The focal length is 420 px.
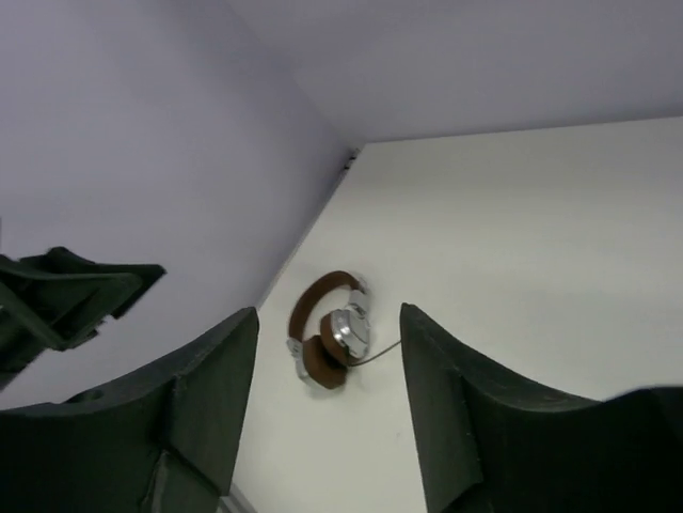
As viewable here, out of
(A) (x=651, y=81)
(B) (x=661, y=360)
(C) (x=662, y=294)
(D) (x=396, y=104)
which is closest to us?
(B) (x=661, y=360)

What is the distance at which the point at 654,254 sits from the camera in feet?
1.457

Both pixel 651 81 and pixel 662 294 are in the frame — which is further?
pixel 651 81

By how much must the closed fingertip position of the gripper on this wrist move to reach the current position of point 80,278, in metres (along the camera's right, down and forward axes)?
(-0.227, -0.003, 0.219)

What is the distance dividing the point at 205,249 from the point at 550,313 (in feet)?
2.052

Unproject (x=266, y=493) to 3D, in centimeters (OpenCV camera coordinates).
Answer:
(-10.7, 32.2, 57.7)

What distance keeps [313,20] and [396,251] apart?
1.405ft

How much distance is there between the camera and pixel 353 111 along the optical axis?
34.95 inches

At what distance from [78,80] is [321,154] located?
480 millimetres

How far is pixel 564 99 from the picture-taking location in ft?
1.952

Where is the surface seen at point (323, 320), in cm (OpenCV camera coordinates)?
(-2.8, 8.5, 59.4)

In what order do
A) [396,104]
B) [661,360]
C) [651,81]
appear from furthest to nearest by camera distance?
[396,104]
[651,81]
[661,360]

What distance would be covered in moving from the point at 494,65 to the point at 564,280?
331 millimetres

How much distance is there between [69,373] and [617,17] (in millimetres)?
944

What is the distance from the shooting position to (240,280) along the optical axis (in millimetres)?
891

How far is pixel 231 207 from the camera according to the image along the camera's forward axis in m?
0.852

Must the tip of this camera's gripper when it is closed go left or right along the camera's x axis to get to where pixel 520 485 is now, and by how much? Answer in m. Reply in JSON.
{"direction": "right", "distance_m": 0.029}

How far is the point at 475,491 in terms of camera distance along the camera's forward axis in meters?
0.068

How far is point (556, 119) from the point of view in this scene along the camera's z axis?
2.062ft

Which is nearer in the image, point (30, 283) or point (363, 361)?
point (30, 283)

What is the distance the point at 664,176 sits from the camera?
0.486 metres

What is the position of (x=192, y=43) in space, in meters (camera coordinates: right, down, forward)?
(-0.274, -0.391, 0.757)

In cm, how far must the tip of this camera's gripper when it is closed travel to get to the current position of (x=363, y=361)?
47.2

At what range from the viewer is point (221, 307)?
34.40 inches

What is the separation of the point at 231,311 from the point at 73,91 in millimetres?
479

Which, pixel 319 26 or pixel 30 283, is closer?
pixel 30 283

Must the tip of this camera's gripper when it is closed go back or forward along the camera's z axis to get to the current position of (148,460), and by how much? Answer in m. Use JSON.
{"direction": "back", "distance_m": 0.082}
